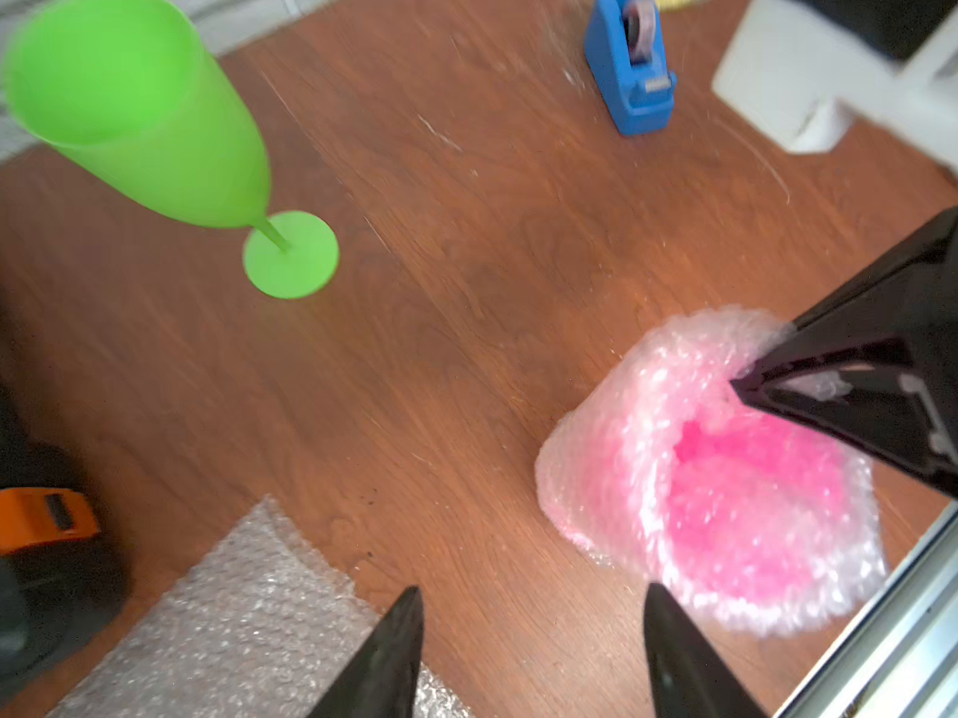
Q: Which way should I push the blue tape dispenser to get it farther from the green goblet: right or left, from the camera's view?
A: Right
Q: Is less or more of the green goblet found on the photo's right half than on its left half?
A: Less
Q: To move the blue tape dispenser away from the middle of the image, do I slide it right or left?
A: Right
